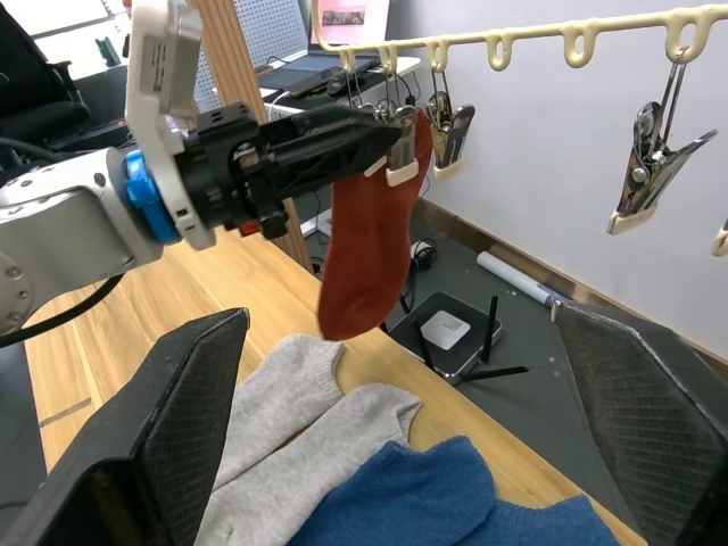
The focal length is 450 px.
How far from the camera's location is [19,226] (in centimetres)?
19.4

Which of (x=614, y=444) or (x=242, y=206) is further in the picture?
(x=242, y=206)

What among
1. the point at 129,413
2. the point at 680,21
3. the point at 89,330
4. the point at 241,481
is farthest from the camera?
the point at 89,330

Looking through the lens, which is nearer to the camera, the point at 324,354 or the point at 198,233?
the point at 198,233

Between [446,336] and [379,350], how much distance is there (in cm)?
87.1

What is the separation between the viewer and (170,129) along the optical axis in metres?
0.208

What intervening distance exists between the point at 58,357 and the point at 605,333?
578mm

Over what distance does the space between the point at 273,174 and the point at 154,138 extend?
5.7 centimetres

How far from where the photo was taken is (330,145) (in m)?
0.231

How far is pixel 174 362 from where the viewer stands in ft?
0.239

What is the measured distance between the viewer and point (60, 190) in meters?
0.203

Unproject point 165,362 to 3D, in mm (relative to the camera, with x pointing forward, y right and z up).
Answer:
(73, -33, -15)

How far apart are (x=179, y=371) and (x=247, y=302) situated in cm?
46.6

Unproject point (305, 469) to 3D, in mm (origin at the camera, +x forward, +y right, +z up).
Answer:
(327, -44, -145)

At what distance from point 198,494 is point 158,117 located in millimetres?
176

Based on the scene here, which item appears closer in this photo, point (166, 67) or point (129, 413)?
point (129, 413)

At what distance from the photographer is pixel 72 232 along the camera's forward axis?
0.680ft

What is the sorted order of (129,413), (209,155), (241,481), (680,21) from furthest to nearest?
(241,481) > (209,155) > (680,21) > (129,413)

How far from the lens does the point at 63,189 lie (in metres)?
0.203

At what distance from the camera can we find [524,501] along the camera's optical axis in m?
0.291

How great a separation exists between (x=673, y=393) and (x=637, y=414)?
1.1cm

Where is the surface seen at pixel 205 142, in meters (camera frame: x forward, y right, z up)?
(0.218, -0.079, 0.064)

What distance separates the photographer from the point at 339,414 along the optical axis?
0.364 meters
